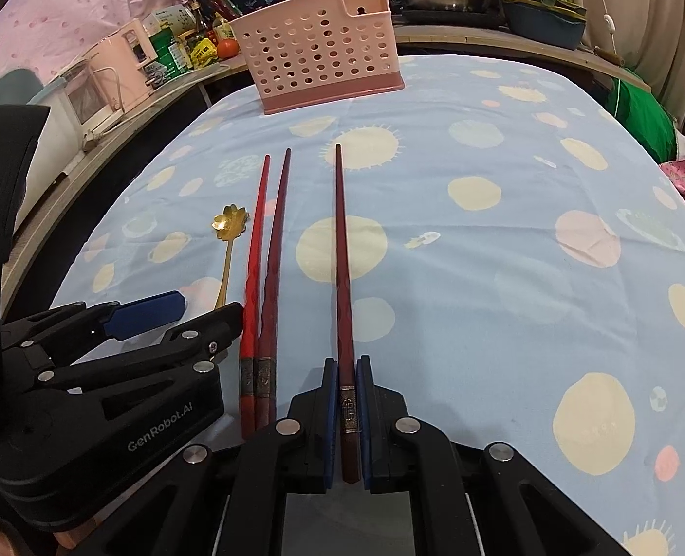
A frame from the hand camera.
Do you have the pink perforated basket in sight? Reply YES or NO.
YES

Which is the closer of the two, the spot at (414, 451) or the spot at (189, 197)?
the spot at (414, 451)

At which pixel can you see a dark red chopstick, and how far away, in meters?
(343, 260), 0.160 metres

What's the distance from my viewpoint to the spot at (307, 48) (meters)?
0.269 metres

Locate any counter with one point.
(149, 107)

